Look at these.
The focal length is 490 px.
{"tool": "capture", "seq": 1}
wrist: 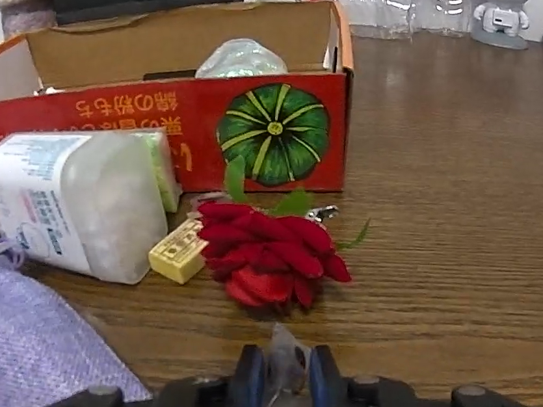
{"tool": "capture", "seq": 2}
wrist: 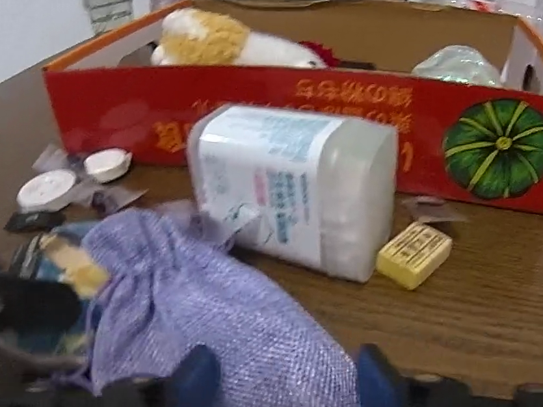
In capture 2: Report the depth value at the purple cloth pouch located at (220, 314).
About 15 cm from the camera.
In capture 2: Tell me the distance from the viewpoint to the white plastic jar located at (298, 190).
Close to 19 cm.
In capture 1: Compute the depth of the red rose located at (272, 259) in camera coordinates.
Around 18 cm.
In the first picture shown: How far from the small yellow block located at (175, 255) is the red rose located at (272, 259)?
Approximately 6 cm.
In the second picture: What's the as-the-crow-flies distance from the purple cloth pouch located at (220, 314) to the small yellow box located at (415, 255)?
Roughly 10 cm in a straight line.
